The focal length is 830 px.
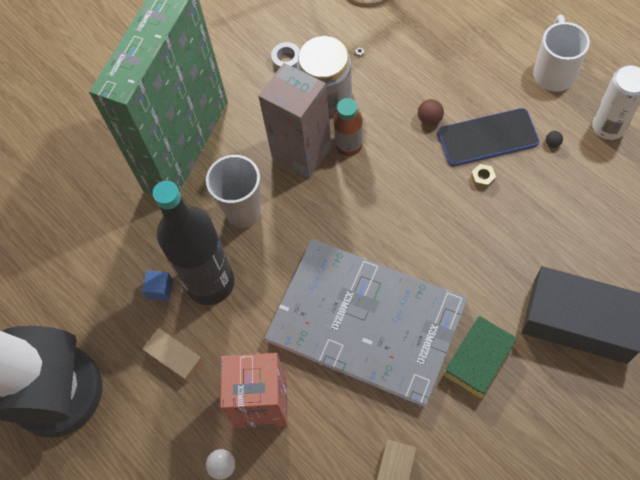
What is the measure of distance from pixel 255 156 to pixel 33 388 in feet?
1.663

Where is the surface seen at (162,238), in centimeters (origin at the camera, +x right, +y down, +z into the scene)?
(-20.4, -0.2, 108.0)

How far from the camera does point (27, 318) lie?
1.265m

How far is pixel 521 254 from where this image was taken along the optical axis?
1.261 m

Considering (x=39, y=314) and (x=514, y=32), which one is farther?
(x=514, y=32)

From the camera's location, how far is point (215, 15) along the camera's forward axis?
4.847 feet

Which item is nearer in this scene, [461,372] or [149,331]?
[461,372]

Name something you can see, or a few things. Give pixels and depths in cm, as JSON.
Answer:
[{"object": "jar", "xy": [328, 67], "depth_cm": 128.3}, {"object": "sponge", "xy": [480, 356], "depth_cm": 117.0}]

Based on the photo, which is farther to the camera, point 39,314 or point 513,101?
point 513,101

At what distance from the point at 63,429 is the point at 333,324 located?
40.6 centimetres

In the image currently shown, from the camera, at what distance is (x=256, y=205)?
1.254 m

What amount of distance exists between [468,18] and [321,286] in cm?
56.1

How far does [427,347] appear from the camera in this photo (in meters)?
1.186

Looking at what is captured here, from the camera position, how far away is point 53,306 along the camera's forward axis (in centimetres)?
127.0

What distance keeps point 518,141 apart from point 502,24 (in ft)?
0.780

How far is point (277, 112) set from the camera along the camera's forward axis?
1.197 metres

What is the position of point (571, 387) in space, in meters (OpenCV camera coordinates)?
(0.355, 0.208, 1.176)

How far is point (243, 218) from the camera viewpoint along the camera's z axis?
4.150ft
